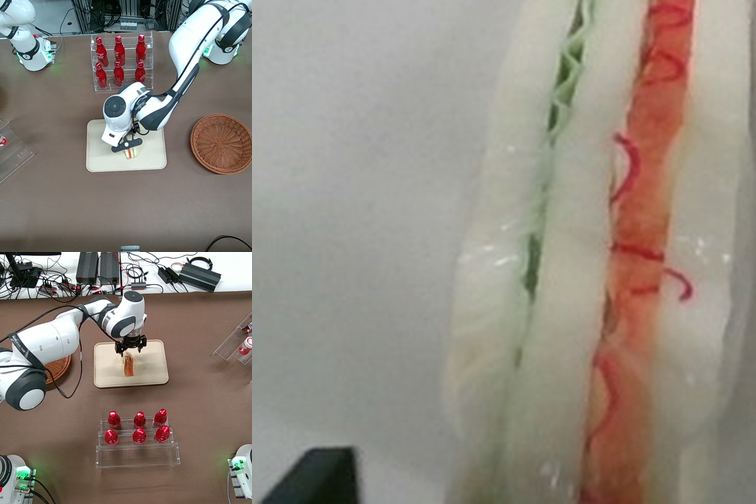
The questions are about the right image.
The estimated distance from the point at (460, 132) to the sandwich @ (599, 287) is 9.0 cm.
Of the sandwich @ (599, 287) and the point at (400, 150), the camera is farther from the point at (400, 150).
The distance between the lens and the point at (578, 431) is 16.9 cm.
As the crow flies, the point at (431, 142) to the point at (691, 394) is 11.1 cm.
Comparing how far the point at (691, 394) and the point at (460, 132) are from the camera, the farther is the point at (460, 132).
